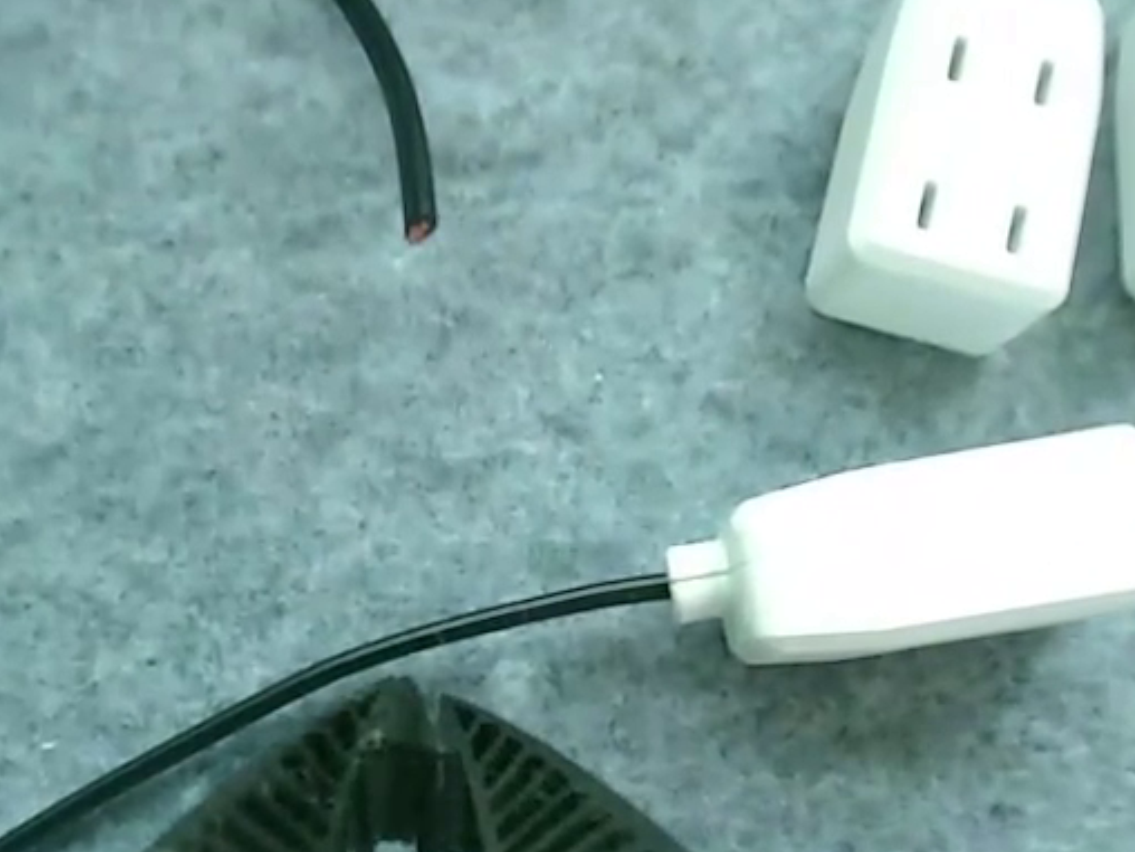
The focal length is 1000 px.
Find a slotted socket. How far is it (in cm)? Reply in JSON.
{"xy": [961, 155], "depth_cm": 13.2}
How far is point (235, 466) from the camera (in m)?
0.15
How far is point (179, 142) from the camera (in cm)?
15.6
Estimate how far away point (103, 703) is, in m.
0.14
